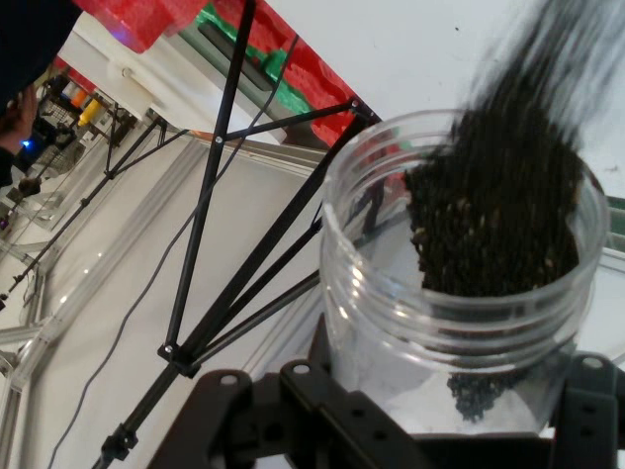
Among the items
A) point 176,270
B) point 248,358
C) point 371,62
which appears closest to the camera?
point 371,62

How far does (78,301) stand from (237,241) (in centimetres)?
145.1

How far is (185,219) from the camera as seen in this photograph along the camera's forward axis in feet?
7.761

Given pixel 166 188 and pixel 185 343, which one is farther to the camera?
pixel 166 188

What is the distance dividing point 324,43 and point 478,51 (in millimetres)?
218

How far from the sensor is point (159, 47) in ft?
4.050

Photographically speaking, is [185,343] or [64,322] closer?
[185,343]

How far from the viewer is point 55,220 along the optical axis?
4.176m

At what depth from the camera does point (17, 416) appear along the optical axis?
252.0cm

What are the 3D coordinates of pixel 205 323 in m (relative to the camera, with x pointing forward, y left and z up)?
(0.827, 0.148, -0.123)

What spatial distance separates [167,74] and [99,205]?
8.395 feet

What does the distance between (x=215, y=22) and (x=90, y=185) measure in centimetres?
333.6

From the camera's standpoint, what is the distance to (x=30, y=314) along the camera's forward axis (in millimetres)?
3361

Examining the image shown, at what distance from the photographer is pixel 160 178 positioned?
3013 mm

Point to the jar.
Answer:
[392,284]

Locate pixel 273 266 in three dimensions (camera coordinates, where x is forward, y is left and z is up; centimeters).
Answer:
(94.3, 6.2, -5.1)

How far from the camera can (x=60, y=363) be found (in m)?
2.499

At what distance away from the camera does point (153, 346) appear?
70.10 inches
